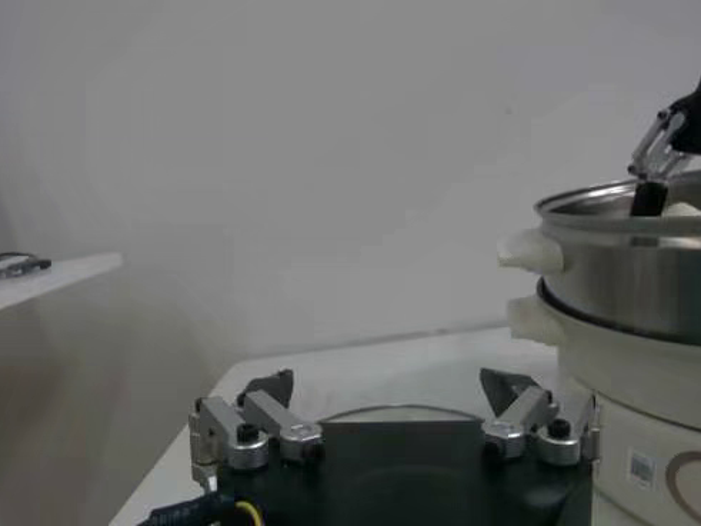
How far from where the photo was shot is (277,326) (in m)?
0.76

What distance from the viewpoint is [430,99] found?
675mm

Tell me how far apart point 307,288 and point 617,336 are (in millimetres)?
513

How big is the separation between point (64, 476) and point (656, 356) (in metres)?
0.96

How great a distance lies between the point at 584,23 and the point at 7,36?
83.4 cm

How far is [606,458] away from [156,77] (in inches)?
28.68

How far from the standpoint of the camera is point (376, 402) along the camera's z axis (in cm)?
55.5

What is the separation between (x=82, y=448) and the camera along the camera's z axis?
0.83 metres

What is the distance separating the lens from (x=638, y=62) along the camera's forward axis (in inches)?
25.23

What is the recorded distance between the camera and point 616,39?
637mm

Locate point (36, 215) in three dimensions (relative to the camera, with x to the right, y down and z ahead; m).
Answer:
(-0.499, -0.076, 0.755)

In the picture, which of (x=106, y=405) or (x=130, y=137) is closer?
(x=130, y=137)

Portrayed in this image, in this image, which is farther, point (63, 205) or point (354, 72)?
point (63, 205)

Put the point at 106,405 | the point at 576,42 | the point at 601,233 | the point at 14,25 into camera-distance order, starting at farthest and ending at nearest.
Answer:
the point at 106,405, the point at 14,25, the point at 576,42, the point at 601,233

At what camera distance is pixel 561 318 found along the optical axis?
337 millimetres

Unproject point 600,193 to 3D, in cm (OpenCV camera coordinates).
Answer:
(24.5, -6.8, 45.0)

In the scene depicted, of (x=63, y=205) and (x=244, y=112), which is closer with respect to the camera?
(x=244, y=112)

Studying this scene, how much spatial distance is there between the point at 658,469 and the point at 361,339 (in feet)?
1.64

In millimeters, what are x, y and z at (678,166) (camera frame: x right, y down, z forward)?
(245, -72, 340)

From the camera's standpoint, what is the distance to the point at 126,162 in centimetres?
72.8

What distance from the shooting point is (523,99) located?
2.179 feet

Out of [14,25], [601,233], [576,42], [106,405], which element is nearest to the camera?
[601,233]

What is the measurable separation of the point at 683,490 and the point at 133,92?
0.79 m
